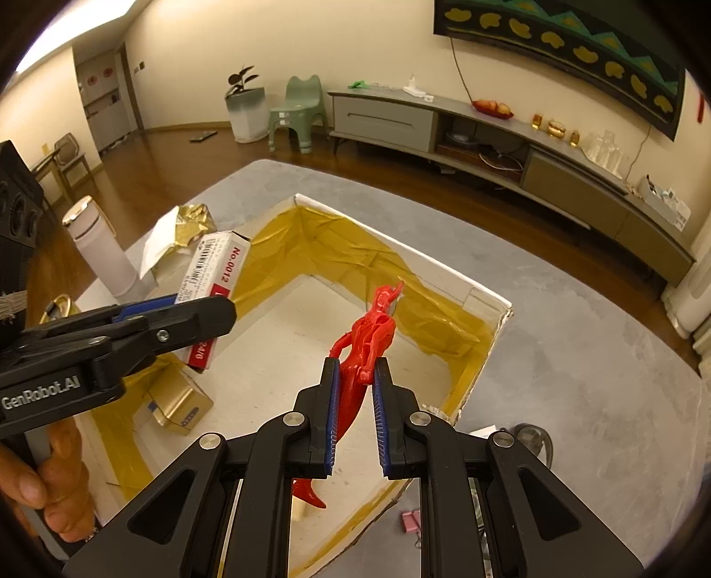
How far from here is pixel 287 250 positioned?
29.4 cm

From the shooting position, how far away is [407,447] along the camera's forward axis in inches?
2.75

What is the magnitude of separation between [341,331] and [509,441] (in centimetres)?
24.1

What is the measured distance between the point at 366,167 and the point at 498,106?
861 mm

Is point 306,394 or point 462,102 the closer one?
point 306,394

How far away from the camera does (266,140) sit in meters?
1.885

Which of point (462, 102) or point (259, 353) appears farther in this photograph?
point (462, 102)

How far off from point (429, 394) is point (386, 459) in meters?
0.201

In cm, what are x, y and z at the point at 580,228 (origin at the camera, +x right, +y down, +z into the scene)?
(123.7, -35.9, 107.3)

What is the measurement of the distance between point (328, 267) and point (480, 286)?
174 millimetres

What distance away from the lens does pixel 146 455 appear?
19.3 cm

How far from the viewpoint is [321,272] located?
0.322 metres

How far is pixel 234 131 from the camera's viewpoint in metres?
1.820

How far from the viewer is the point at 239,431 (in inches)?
8.90

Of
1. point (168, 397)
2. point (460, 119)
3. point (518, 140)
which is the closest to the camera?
point (168, 397)

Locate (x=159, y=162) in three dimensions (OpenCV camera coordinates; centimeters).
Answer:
(-185.7, -127.3, 193.2)

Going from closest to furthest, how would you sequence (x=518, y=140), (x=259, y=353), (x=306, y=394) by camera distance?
1. (x=306, y=394)
2. (x=259, y=353)
3. (x=518, y=140)

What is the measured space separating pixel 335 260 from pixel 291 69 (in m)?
2.078

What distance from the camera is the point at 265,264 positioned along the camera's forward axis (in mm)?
281

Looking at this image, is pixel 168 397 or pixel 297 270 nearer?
pixel 168 397

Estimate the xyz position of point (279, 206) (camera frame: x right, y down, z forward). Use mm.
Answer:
(-70, -85, 249)

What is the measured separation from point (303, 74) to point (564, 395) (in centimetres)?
221.2

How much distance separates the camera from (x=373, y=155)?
1616 mm
